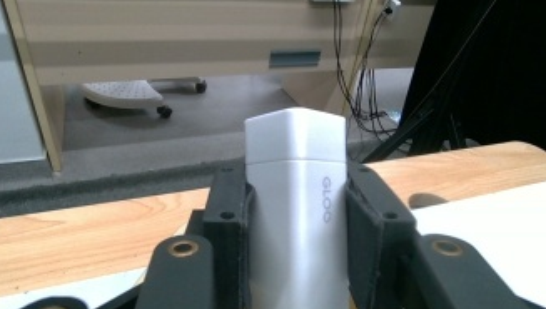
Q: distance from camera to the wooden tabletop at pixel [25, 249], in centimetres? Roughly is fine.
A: about 26 centimetres
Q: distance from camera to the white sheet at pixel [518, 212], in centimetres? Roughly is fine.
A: about 34 centimetres
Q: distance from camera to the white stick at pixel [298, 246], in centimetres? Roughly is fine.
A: about 9 centimetres
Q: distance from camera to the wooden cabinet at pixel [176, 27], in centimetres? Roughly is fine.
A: about 117 centimetres
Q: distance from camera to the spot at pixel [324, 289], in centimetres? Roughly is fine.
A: about 9 centimetres
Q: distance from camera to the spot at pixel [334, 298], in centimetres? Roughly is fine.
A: about 9 centimetres
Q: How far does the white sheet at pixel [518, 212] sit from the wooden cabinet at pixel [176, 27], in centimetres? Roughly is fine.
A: about 110 centimetres
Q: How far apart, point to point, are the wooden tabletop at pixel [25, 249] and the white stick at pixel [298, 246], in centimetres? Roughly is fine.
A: about 26 centimetres
